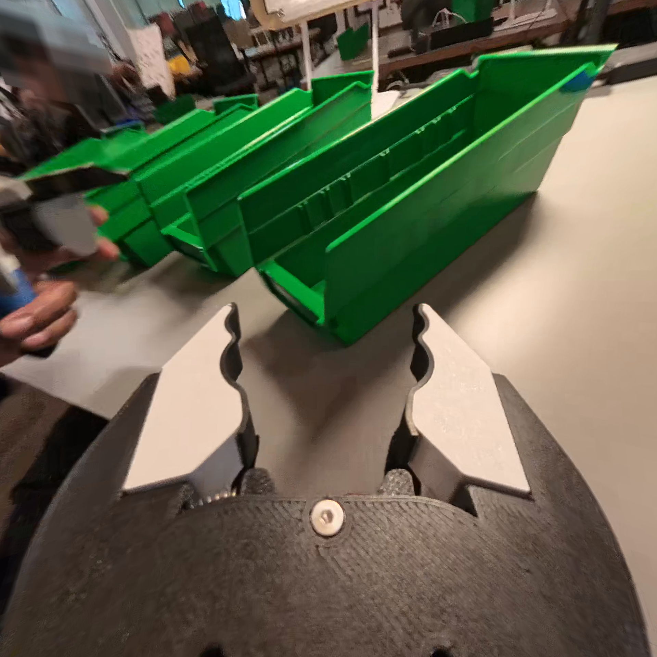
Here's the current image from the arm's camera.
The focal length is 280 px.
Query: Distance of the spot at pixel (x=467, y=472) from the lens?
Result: 6.2 centimetres
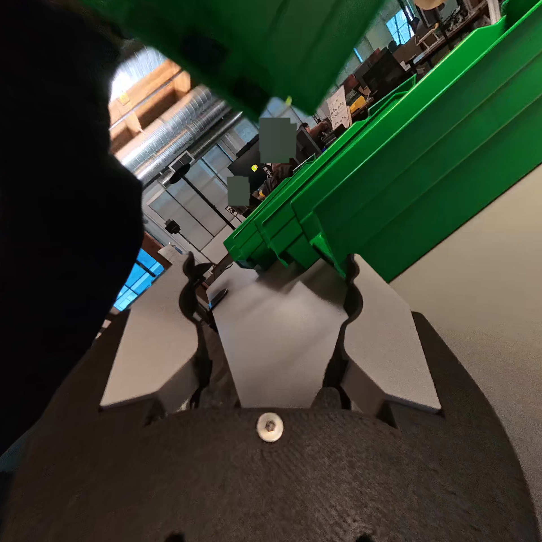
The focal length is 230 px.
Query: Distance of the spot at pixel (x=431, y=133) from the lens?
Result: 16.1 centimetres
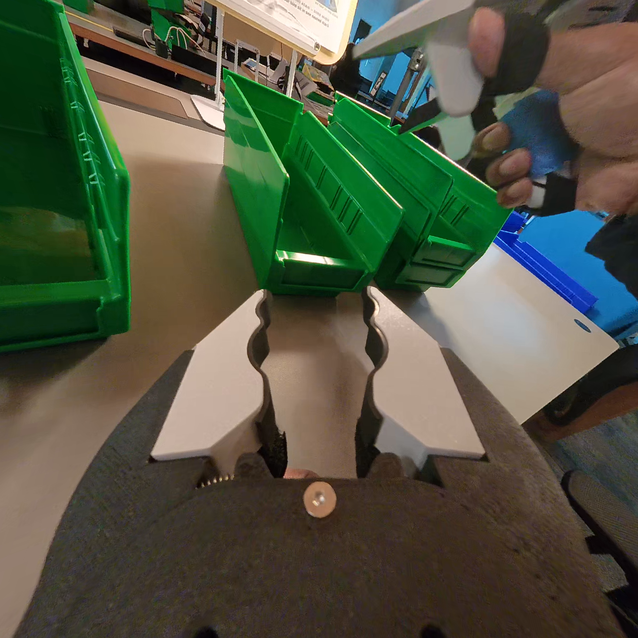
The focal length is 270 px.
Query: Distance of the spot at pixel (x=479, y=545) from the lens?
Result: 4.5 centimetres
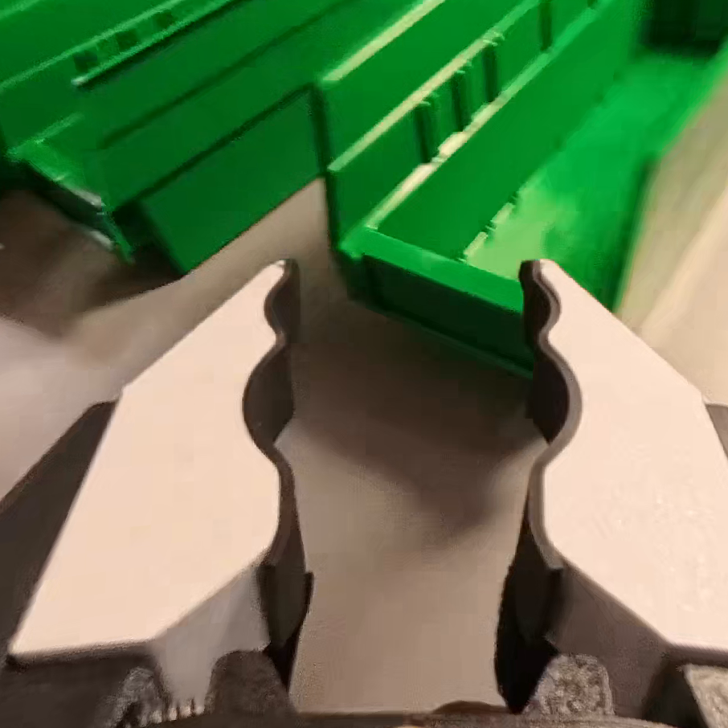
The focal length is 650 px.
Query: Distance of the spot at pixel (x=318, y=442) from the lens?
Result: 23.3 centimetres
